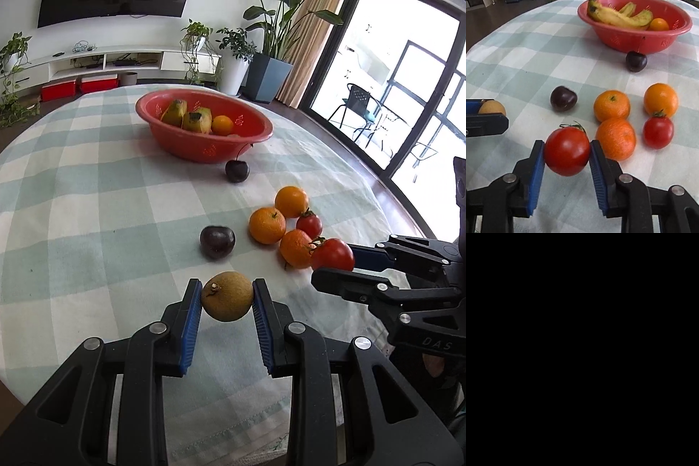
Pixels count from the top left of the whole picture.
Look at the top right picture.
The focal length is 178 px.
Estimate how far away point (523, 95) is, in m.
0.234
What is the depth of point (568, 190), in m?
0.144
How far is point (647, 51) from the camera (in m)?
0.233
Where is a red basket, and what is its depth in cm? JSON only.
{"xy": [635, 42], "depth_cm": 21.8}
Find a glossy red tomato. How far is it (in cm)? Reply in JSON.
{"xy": [567, 150], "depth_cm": 10.0}
